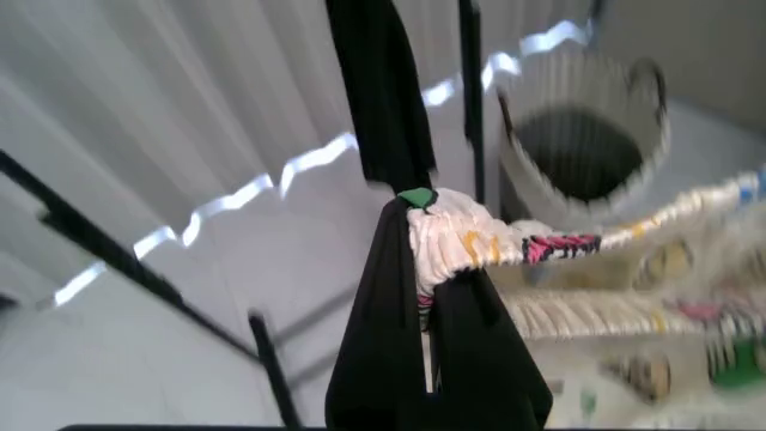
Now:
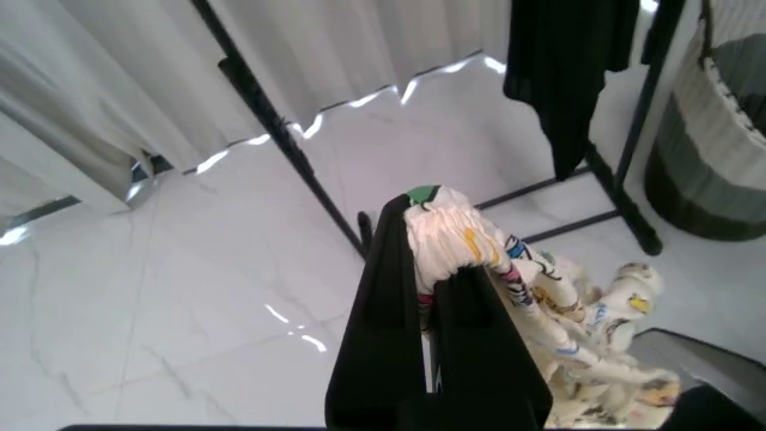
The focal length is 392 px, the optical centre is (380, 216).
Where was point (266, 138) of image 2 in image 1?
[136, 249]
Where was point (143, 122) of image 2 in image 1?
out of view
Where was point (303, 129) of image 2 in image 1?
[177, 234]
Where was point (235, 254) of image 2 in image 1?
[111, 391]
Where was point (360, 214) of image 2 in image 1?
[252, 316]
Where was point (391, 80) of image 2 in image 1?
[262, 170]
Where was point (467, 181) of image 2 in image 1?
[352, 258]
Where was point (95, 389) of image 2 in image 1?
out of view
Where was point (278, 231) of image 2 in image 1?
[161, 352]
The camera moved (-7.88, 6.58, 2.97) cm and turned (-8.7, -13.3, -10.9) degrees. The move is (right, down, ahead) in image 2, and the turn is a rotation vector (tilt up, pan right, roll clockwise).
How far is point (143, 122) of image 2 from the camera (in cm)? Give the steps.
Match in image 1: out of view, so can't triangulate
Depth ~ 138.6 cm
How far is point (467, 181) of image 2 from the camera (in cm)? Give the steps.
Match in image 1: (352, 258)
Lens distortion: small
Without the rotation = (352, 258) rotated by (8.7, 13.3, 10.9) degrees = (441, 201)
Disparity in x = 441 - 467 = -26 px
Pixels from centre = 441 - 380 = 61 px
Depth = (focal length * move right - pixels from centre * move ahead) / disparity = (392 * (-7.88) - 61 * 2.97) / (-26) = (-3088.96 - 181.17) / (-26) = -3270.13 / (-26) = 125.8 cm
